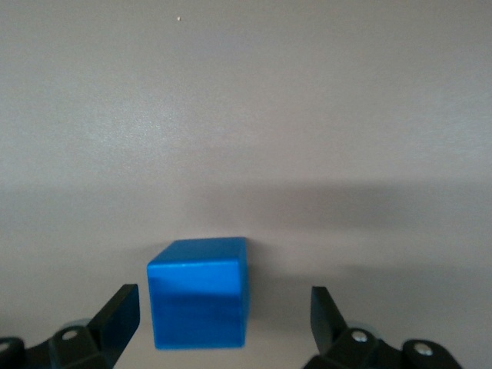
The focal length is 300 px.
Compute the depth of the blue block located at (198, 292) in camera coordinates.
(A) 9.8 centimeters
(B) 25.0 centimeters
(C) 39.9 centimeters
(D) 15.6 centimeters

D

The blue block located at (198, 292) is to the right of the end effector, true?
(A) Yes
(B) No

B

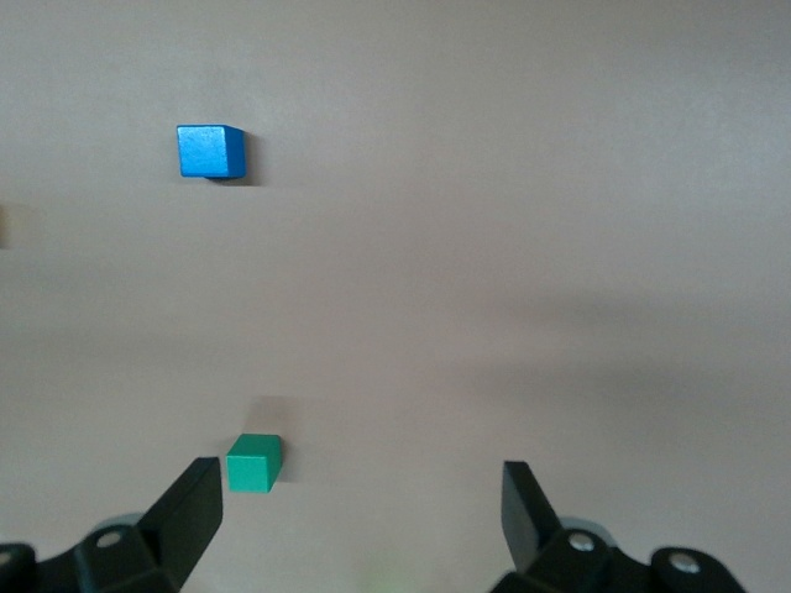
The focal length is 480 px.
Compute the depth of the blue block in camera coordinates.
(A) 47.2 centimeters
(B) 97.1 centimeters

A

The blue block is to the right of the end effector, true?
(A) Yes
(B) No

B

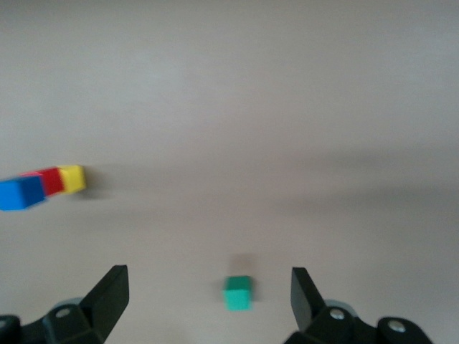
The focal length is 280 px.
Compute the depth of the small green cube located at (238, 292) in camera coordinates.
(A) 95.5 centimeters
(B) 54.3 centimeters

B

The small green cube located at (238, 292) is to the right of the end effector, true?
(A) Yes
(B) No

A

